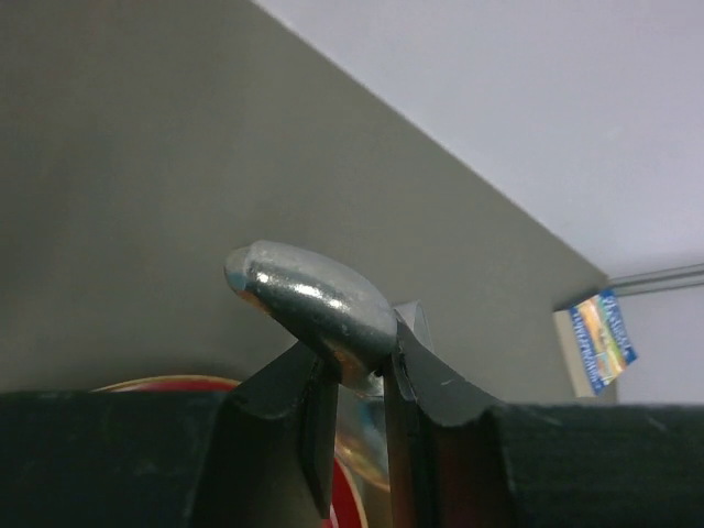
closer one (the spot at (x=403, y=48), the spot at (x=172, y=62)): The spot at (x=172, y=62)
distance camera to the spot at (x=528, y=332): 59.0 cm
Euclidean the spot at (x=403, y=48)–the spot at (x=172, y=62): 21.9 cm
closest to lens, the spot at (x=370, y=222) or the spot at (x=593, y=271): The spot at (x=370, y=222)
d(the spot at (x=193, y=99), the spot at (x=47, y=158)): 11.5 cm
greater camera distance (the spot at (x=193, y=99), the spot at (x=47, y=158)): The spot at (x=193, y=99)
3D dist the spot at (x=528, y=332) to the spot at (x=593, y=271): 29.2 cm
